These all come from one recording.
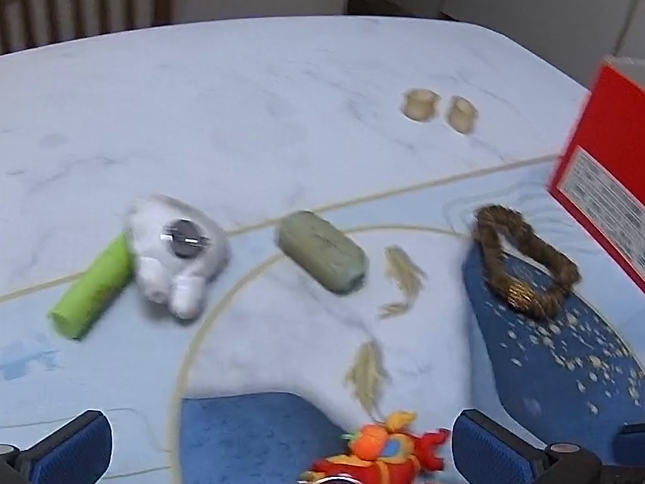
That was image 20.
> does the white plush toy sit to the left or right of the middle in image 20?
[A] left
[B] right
[A] left
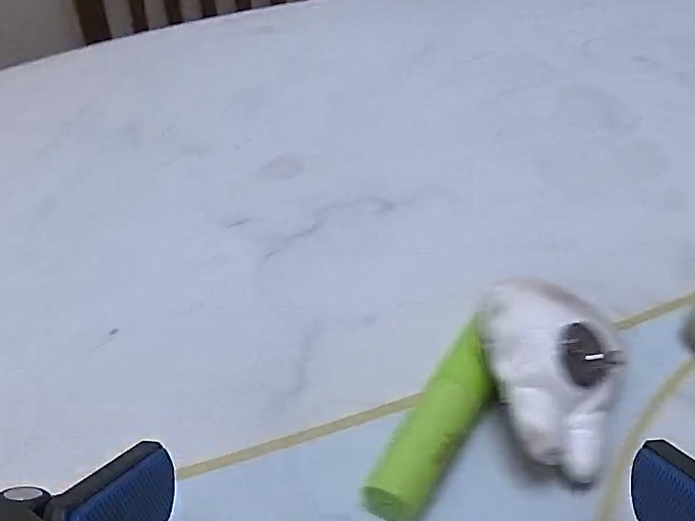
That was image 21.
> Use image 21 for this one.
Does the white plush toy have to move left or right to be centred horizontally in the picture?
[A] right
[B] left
[B] left
